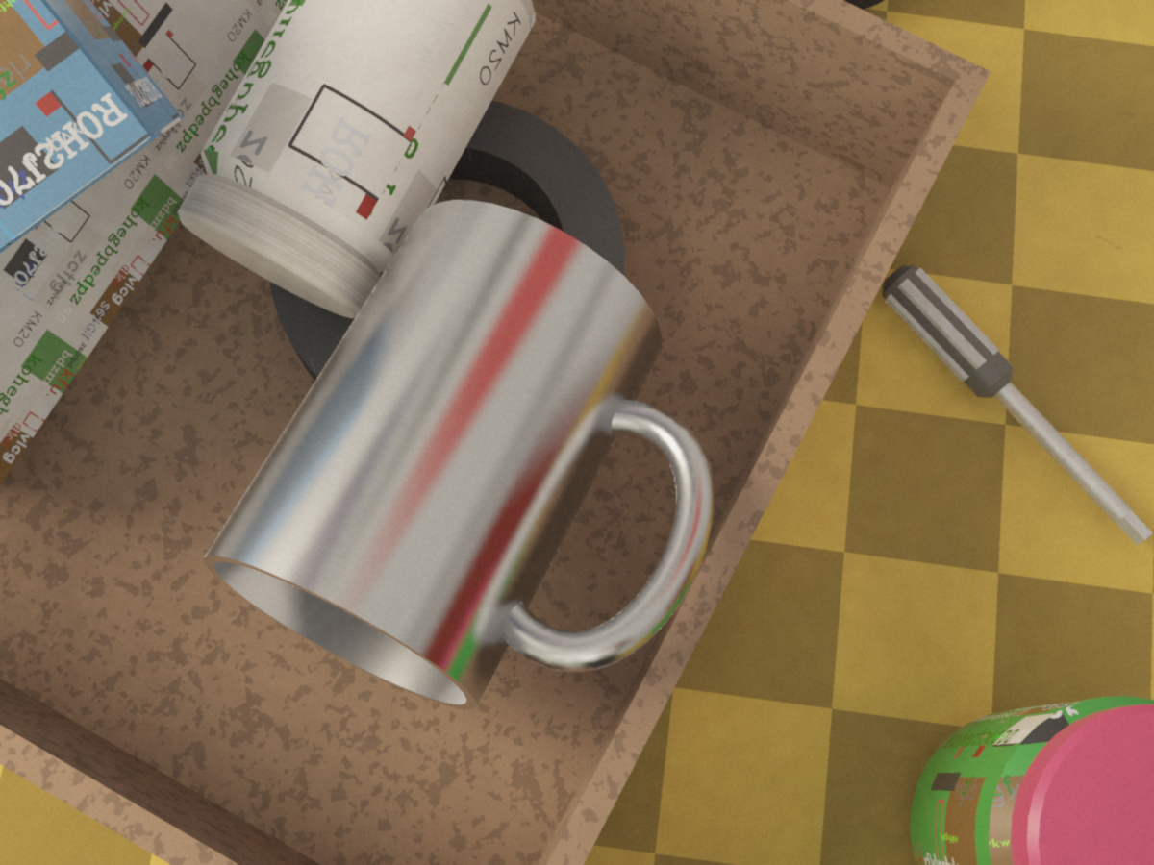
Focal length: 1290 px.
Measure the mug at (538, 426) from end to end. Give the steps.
Physical span ≈ 13.0 cm
Endpoints: (380, 678), (629, 283)
Apparent span = √((629 - 380)² + (678 - 283)²) = 467 px
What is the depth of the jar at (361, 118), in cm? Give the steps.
Physical span ≈ 6.3 cm
Endpoints: (255, 58), (452, 170)
Apparent span = √((452 - 255)² + (170 - 58)²) = 227 px
Distance from the camera = focal length · physical span / apparent span = 1290 · 6.3 / 227 = 35.8 cm
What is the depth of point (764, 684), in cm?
40.7
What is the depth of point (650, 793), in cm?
39.8
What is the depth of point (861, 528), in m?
0.421
